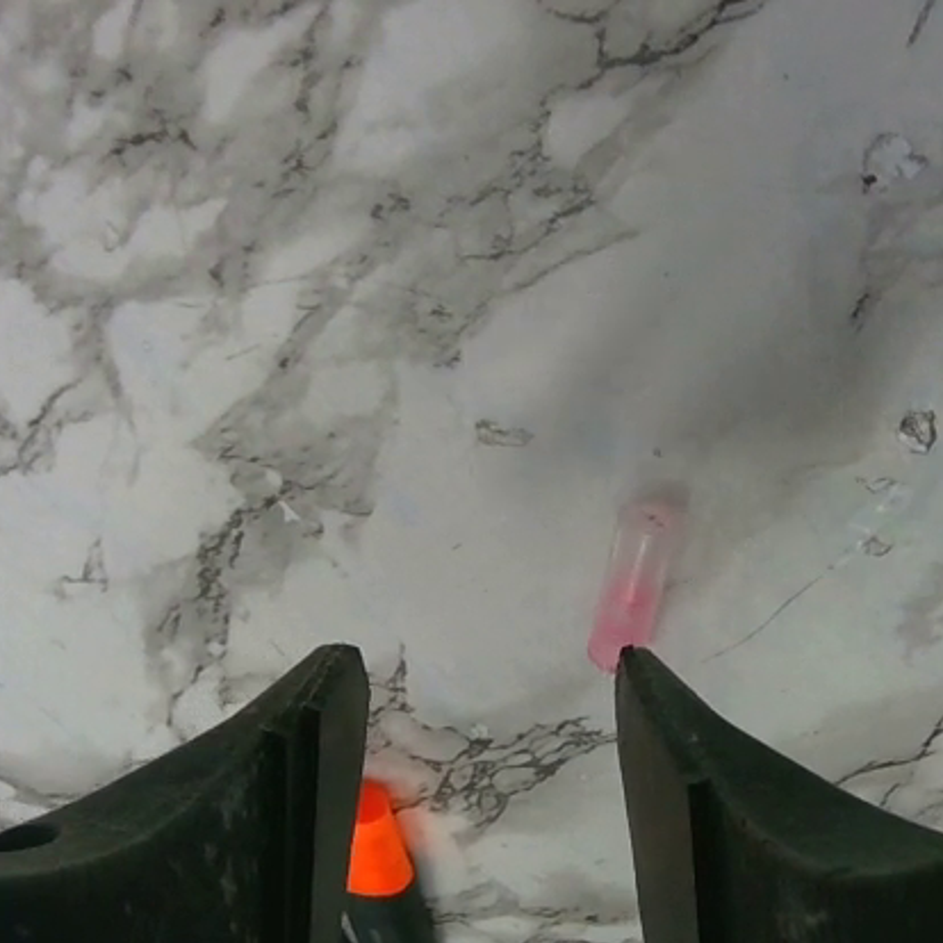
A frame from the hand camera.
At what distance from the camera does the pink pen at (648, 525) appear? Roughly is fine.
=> Along the camera's viewing axis, the pink pen at (648, 525) is 19 cm out.
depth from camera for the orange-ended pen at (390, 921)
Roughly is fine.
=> The camera is separated from the orange-ended pen at (390, 921) by 27 cm.
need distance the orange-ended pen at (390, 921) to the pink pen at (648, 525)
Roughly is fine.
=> Going straight from the orange-ended pen at (390, 921) to the pink pen at (648, 525) covers 16 cm.
